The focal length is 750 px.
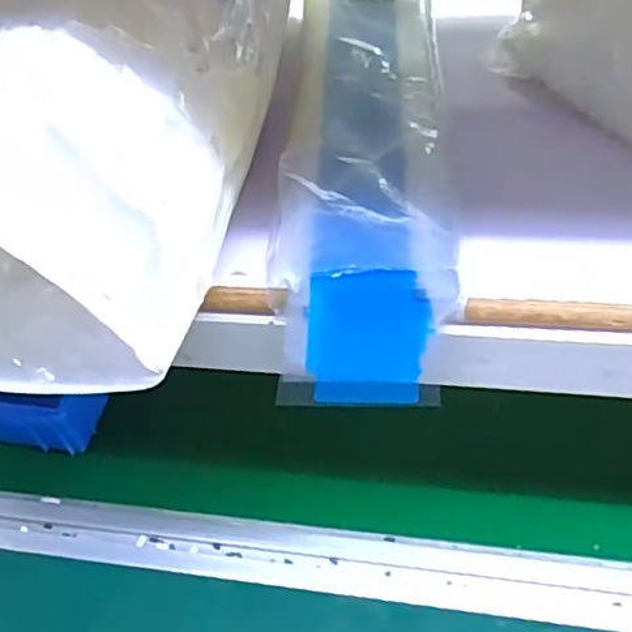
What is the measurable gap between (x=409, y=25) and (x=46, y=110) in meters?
0.27

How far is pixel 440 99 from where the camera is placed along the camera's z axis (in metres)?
0.41

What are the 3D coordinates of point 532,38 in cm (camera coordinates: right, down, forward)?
(11.9, -15.3, 42.4)

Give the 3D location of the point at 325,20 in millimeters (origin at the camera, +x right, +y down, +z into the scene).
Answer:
(6, -184, 471)

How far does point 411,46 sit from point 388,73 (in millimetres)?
36

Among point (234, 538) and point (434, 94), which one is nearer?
point (434, 94)

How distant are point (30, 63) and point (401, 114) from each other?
7.89 inches

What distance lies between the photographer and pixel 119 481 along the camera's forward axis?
24.29 inches

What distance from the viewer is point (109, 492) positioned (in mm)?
616

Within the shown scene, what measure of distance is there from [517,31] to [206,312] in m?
0.24

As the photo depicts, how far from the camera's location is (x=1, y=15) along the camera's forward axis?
260 mm

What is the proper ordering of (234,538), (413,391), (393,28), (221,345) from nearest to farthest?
(413,391) < (221,345) < (393,28) < (234,538)

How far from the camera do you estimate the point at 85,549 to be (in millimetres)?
517

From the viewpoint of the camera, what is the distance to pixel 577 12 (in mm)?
415

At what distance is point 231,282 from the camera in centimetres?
35.6

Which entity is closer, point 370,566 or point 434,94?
point 434,94

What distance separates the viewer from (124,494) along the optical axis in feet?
2.03

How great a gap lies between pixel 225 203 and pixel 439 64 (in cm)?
17.7

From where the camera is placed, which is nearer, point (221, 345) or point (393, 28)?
point (221, 345)

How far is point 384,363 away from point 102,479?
0.39 meters

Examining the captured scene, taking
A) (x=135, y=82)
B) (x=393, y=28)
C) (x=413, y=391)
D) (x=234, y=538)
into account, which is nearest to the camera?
(x=135, y=82)

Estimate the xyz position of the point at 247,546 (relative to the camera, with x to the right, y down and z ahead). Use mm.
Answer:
(-48, 160, 511)

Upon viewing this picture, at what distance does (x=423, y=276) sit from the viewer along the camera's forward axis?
32.2 centimetres
